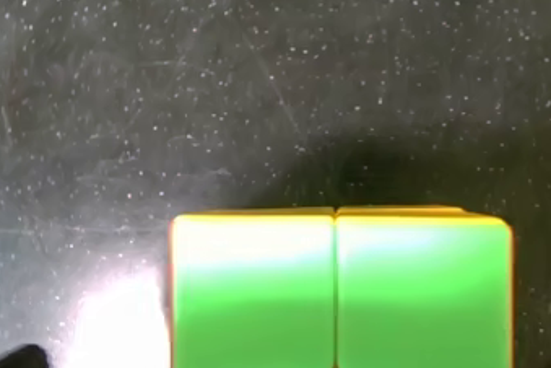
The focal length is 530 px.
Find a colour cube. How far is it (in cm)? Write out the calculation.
Position in the image: (343, 306)
Edge pixels: (173, 346), (511, 346)
Apparent size = 511 − 173 = 338 px
Actual size ≈ 5.0 cm
Distance = focal length × actual size / apparent size = 530 × 5.0 / 338 = 7.8 cm
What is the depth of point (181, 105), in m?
0.13
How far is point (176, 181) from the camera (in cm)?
13.4
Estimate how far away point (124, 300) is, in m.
0.13
